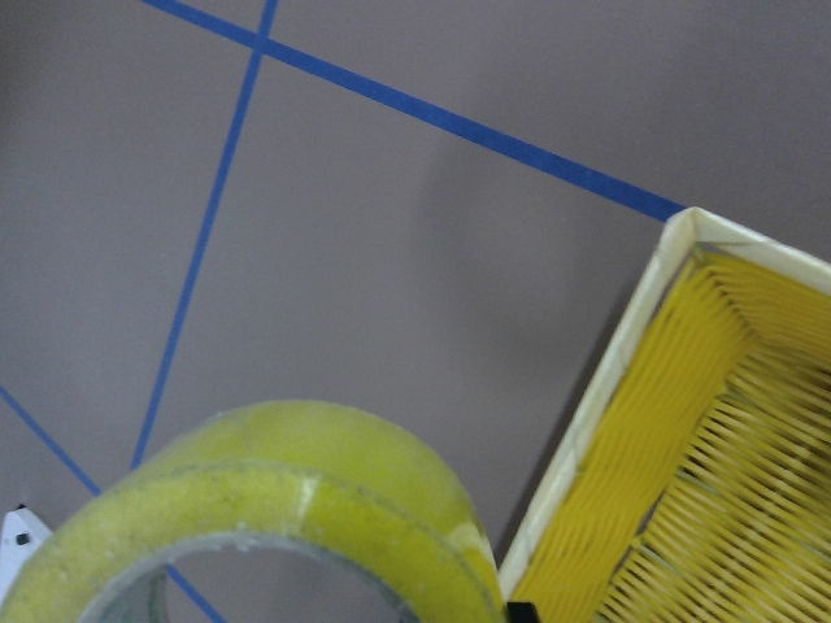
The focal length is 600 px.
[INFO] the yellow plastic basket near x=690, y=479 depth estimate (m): 0.269
